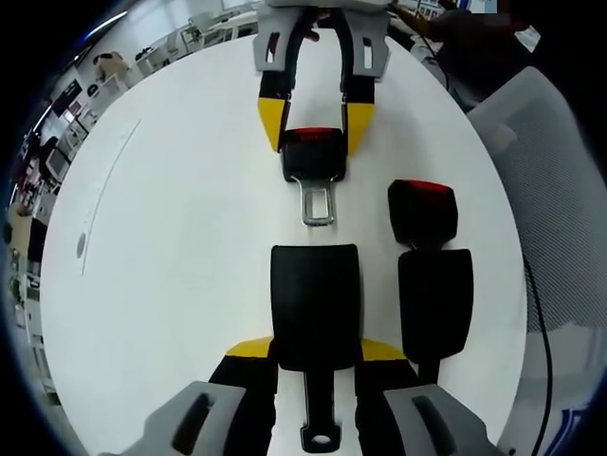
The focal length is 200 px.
Prompt: The spot at pixel (183, 242) is how far from the camera? Measure in meters.
Response: 0.147

Prompt: is the camera less than 0.05 m away from the spot at pixel (274, 258)
Answer yes or no.
Response: no

Prompt: Between the spot at pixel (187, 94) and the spot at pixel (381, 275), which is nearer the lens?
Response: spot at pixel (381, 275)

Prompt: So how far away from us is the spot at pixel (372, 331) in this picture? Measure in meters.
Response: 0.126

Prompt: how far away is the spot at pixel (310, 241) from the camera in this shot
Measure in meters.
Response: 0.145

